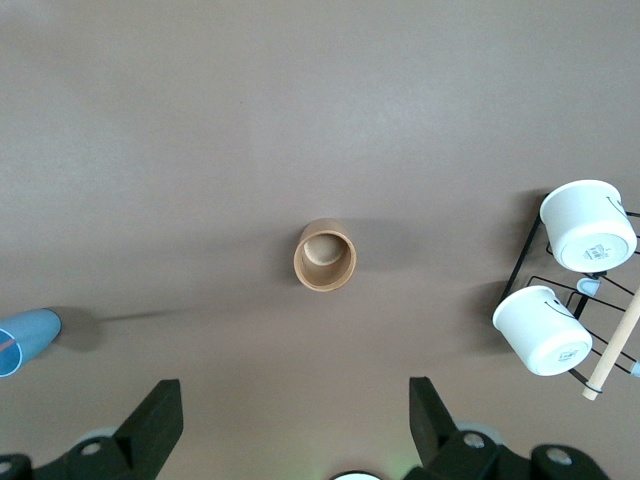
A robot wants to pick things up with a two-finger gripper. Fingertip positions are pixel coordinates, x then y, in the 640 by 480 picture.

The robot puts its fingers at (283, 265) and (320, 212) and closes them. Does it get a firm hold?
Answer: No

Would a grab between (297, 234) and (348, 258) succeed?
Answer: Yes

